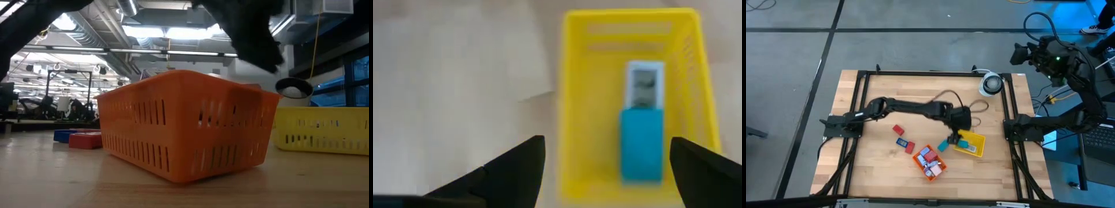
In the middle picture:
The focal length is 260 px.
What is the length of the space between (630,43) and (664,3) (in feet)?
0.250

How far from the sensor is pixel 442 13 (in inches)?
11.78

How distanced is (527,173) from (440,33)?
258mm

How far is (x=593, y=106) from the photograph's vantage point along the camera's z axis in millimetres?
244

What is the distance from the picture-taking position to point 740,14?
0.835 feet

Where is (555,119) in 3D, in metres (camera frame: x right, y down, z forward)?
(-0.001, 0.015, 0.246)

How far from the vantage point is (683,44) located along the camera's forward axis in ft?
0.726

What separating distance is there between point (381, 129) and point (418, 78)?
0.060m

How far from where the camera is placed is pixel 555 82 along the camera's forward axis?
0.846ft

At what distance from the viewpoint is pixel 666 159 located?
0.719 feet

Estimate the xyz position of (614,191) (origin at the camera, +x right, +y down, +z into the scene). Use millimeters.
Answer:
(46, 71, 204)

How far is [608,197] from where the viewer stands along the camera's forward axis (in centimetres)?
19.3

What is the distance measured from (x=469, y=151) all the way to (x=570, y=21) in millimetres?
150

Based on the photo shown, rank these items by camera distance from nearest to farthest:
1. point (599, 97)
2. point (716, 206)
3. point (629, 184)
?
1. point (716, 206)
2. point (629, 184)
3. point (599, 97)

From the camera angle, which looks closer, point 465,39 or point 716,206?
point 716,206

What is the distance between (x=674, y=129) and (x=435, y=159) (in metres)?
0.224

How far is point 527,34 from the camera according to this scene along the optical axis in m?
0.278

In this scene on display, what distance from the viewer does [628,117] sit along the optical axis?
0.679ft

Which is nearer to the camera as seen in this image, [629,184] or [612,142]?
[629,184]

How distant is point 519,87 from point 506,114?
3.0cm

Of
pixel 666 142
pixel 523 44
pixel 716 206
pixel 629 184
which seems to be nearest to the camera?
pixel 716 206

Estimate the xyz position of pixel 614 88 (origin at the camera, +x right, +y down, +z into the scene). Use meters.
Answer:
(0.056, -0.016, 0.247)

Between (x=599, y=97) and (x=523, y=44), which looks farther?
(x=523, y=44)
